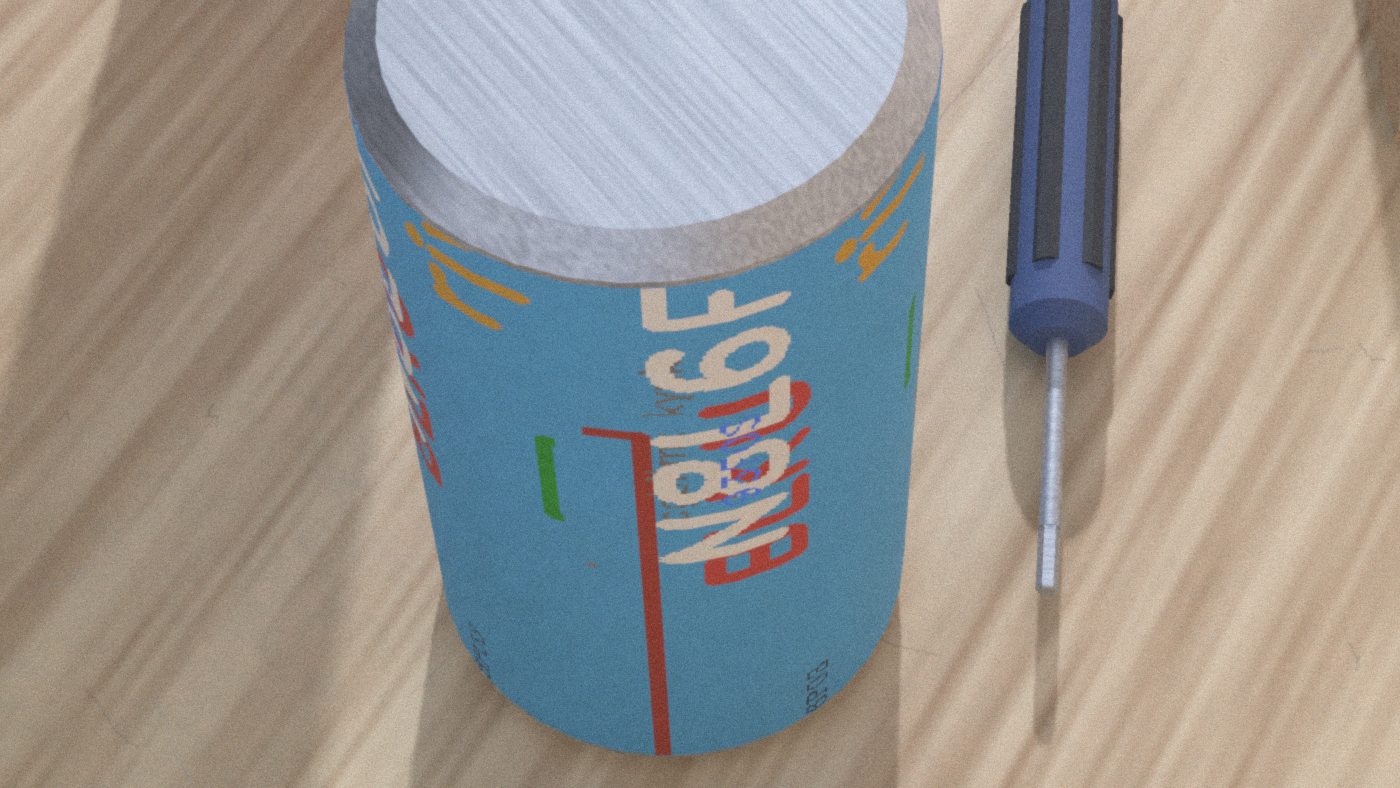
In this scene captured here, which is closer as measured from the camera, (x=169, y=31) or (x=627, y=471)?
(x=627, y=471)

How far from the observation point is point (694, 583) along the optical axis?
0.356m

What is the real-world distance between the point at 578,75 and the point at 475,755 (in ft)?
0.412

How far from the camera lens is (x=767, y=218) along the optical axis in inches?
11.88

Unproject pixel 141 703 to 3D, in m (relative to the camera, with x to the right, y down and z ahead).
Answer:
(-0.079, 0.044, 0.408)

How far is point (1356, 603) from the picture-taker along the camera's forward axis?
412mm

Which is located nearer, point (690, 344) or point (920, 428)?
point (690, 344)

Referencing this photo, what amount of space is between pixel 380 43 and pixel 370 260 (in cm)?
13.6

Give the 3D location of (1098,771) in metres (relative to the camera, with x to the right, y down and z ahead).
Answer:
(0.055, 0.052, 0.399)

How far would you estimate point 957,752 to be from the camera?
1.316ft

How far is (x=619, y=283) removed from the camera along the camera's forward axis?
301 millimetres

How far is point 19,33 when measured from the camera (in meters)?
0.474

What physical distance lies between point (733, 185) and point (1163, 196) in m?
0.164

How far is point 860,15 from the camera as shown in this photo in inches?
12.39

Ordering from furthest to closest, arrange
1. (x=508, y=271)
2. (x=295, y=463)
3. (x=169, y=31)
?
(x=169, y=31), (x=295, y=463), (x=508, y=271)

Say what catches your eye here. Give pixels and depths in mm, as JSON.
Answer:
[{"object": "screwdriver", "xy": [1063, 213], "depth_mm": 432}]

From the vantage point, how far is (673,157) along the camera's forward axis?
0.305 m

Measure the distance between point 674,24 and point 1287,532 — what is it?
0.149m
